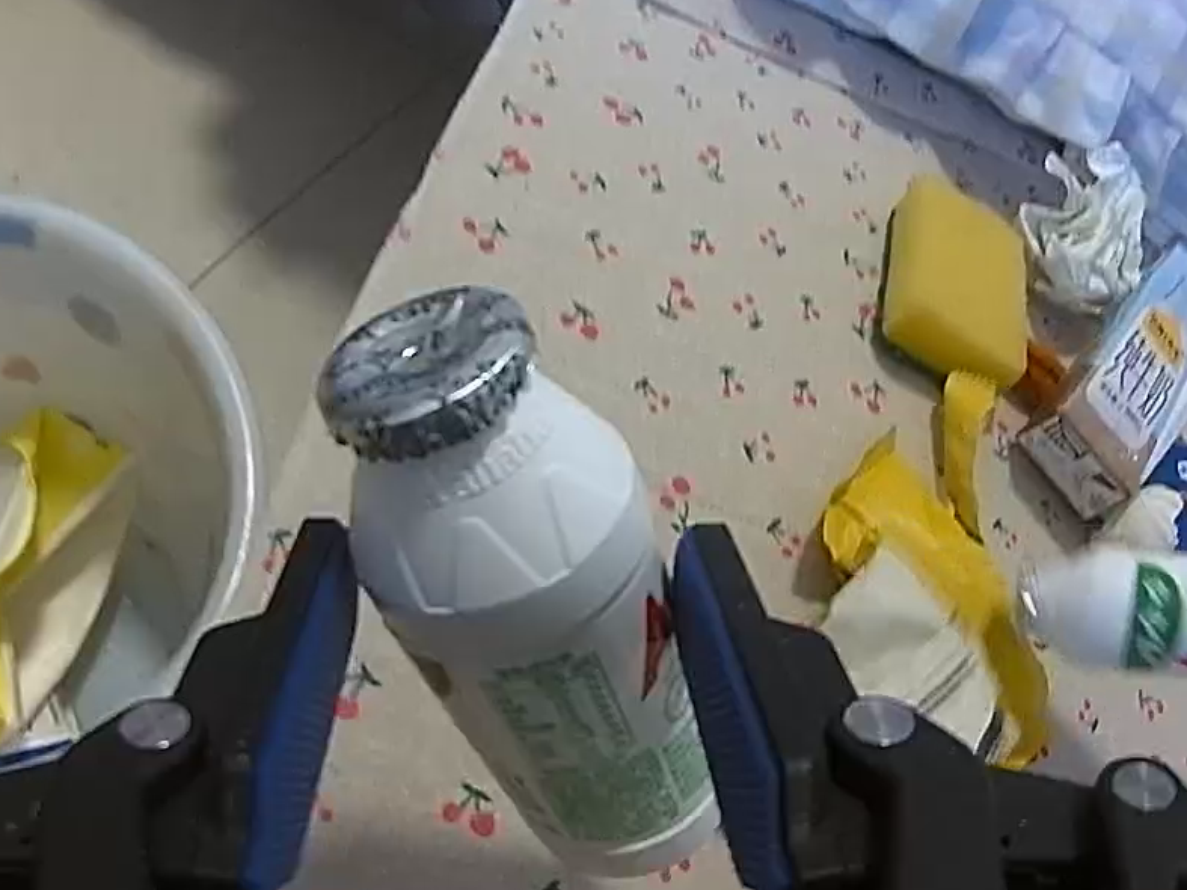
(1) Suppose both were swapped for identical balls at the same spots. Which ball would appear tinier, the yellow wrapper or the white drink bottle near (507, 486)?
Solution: the yellow wrapper
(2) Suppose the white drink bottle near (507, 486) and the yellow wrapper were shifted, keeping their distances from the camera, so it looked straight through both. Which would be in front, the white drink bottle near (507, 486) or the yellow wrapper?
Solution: the white drink bottle
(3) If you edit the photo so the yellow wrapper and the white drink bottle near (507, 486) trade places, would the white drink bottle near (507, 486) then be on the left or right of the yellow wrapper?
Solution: left
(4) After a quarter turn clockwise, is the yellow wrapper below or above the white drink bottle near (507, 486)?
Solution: above
